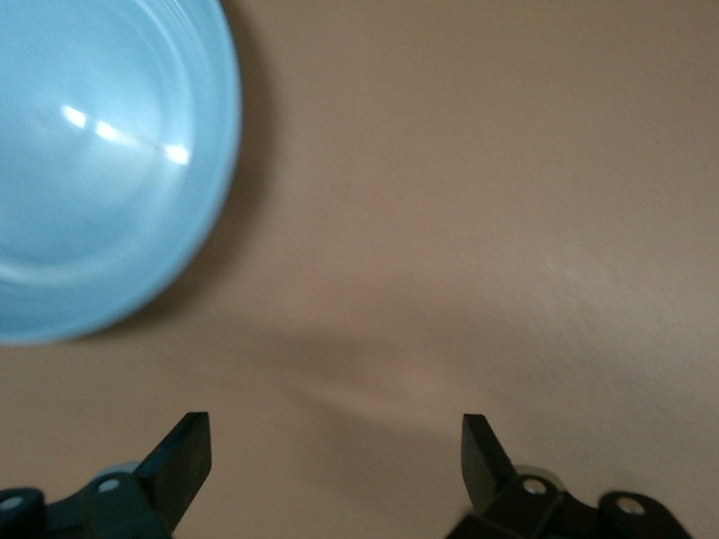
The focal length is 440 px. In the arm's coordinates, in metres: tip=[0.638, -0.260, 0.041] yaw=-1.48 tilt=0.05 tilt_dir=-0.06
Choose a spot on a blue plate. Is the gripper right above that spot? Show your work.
Blue plate: at (120, 89)
Where the gripper would land: (341, 399)
Gap right in the picture ≈ -0.096 m
Gap up in the picture ≈ 0.146 m
Picture right, in the arm's axes = (cos(yaw), sin(yaw)) = (cos(-1.48), sin(-1.48)) = (0.091, -0.996)
Picture up, in the arm's axes = (-sin(yaw), cos(yaw)) = (0.996, 0.091)
Move = gap right · picture right + gap up · picture up = -0.096 · (0.091, -0.996) + 0.146 · (0.996, 0.091) = (0.137, 0.109) m
Goal = tip + move = (0.638, -0.260) + (0.137, 0.109) = (0.775, -0.151) m
Length of the move = √(0.137² + 0.109²) = 0.175 m
Lined up (within 0.02 m)? 0.175 ≥ 0.02, so no
